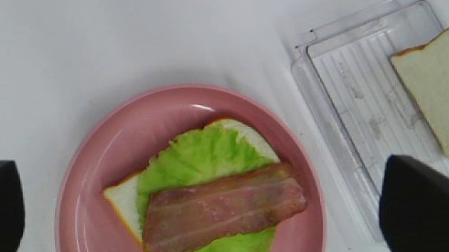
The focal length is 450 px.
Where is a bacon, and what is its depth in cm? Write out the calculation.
Position in the image: (190, 216)
Endpoints: (142, 232), (297, 182)
Apparent size = sqrt((297 - 142)**2 + (232 - 182)**2) = 163 px
Real size ~ 12.9 cm
Depth = focal length * real size / apparent size = 450 * 12.9 / 163 = 35.6 cm
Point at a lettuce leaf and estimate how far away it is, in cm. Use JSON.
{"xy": [200, 155], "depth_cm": 36.1}
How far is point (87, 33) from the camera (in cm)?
39.8
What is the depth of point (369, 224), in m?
0.399
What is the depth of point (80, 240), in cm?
34.4
